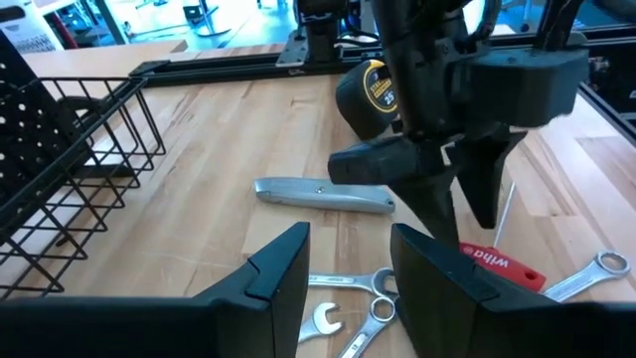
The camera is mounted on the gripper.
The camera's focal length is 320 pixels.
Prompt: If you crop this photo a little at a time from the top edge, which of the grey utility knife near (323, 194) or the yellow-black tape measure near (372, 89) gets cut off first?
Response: the yellow-black tape measure

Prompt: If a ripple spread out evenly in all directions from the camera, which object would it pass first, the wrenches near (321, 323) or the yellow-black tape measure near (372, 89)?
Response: the wrenches

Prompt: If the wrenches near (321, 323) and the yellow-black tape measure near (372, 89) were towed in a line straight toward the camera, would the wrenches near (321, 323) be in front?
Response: yes

